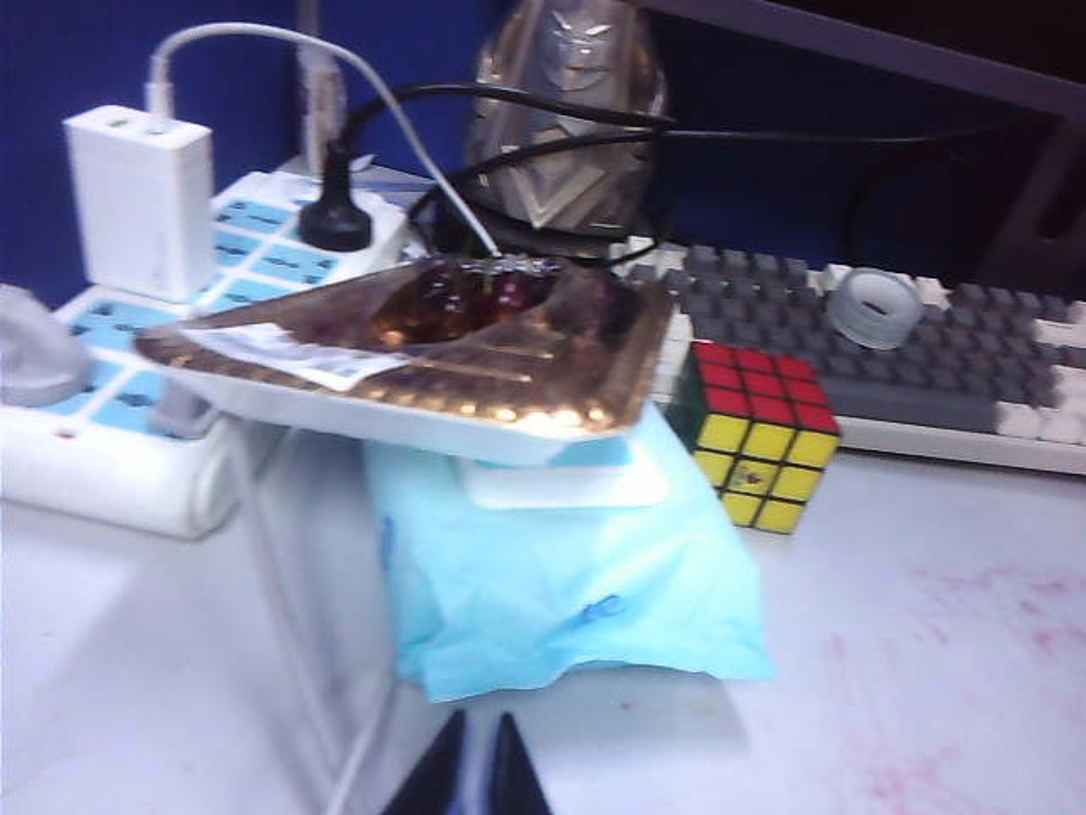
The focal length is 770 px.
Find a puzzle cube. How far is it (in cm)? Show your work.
Position in the image: (752, 416)
Edges: (669, 408), (827, 461)
Apparent size = √((827 − 669)² + (461 − 408)²) = 167 px
Physical size ≈ 7.3 cm
Distance = focal length × physical size / apparent size = 770 × 7.3 / 167 = 33.7 cm
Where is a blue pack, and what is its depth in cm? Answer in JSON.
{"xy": [511, 598], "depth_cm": 21.9}
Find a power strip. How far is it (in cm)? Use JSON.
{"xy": [85, 454], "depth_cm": 25.7}
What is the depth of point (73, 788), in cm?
20.2
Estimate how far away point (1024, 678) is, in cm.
29.9
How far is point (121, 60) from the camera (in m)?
0.34
